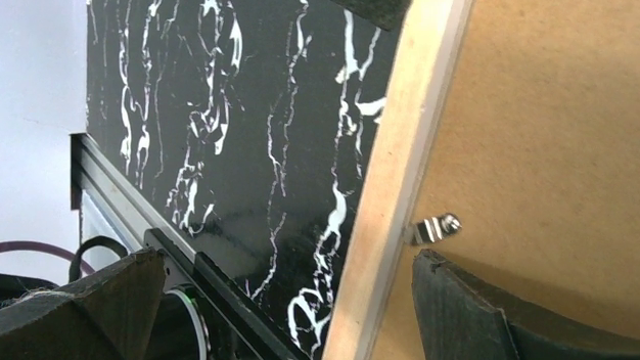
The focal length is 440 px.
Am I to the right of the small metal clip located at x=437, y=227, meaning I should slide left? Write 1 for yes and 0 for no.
0

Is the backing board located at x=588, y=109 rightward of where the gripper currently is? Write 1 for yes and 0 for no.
1

